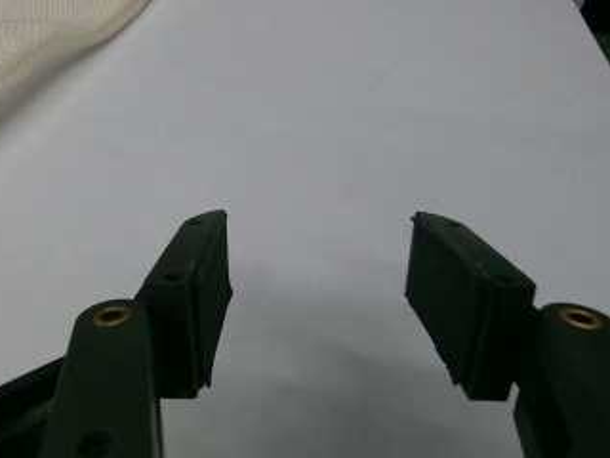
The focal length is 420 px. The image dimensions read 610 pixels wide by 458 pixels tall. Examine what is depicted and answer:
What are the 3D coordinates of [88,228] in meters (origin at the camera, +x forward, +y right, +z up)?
(0.157, -0.085, 0.000)

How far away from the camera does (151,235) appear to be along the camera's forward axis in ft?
0.508

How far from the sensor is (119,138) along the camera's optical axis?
0.193 meters

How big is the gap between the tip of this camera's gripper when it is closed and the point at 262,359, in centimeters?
3.8

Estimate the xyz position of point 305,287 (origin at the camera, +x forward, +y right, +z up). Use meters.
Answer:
(0.140, 0.000, -0.020)

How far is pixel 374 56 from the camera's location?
0.241 meters

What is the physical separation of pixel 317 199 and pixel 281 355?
67 millimetres

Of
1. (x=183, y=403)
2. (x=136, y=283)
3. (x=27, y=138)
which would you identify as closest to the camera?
(x=183, y=403)

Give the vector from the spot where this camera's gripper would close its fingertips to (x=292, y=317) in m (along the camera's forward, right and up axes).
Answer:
(0.020, -0.007, -0.022)

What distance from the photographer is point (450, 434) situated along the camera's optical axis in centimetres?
11.1

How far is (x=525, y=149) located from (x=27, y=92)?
0.249 metres

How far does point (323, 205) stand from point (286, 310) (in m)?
0.049

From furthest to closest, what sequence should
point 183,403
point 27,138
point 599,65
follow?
point 599,65, point 27,138, point 183,403

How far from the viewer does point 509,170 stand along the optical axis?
177mm

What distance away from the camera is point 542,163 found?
181mm

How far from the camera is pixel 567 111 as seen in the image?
0.206 metres

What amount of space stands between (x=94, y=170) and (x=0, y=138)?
0.185 feet

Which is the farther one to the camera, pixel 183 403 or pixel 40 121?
pixel 40 121

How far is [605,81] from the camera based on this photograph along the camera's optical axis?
223mm

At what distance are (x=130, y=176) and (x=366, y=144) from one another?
10.6cm

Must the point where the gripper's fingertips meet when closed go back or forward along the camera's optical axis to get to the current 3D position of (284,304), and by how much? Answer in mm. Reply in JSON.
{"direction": "forward", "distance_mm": 23}

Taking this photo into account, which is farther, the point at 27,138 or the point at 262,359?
the point at 27,138

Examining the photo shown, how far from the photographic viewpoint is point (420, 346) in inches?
4.99

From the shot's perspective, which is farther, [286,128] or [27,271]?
[286,128]

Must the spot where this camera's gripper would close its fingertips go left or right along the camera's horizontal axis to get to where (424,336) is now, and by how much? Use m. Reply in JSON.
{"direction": "right", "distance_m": 0.034}

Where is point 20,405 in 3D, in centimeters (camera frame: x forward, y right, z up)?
(6.1, -4.4, -2.7)

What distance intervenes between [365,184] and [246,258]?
0.059m
